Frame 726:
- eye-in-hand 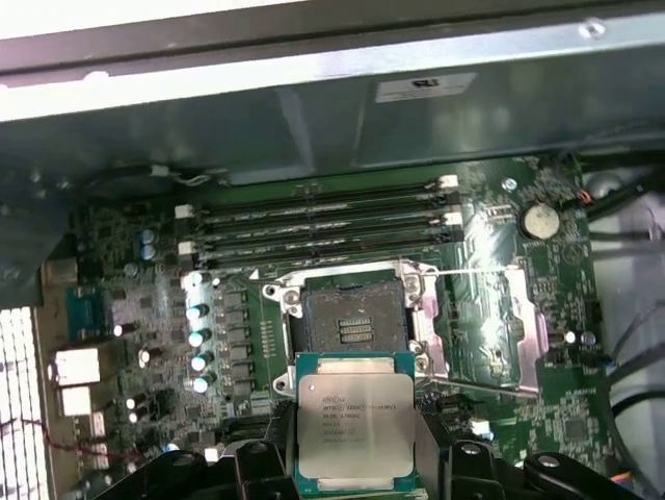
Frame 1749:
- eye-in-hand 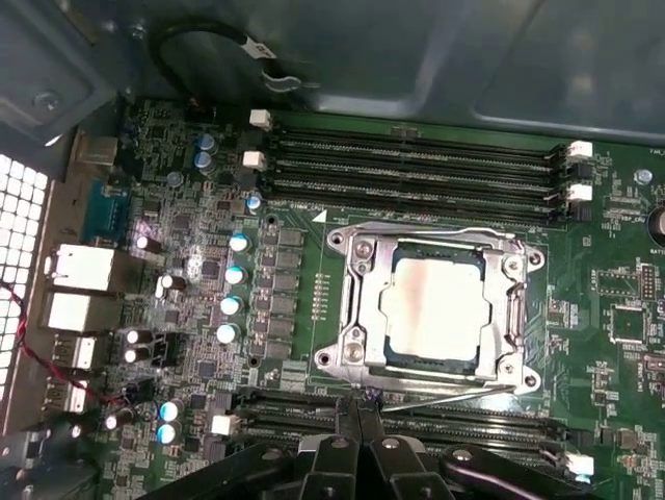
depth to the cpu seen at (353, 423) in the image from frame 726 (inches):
5.9
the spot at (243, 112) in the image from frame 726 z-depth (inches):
5.5
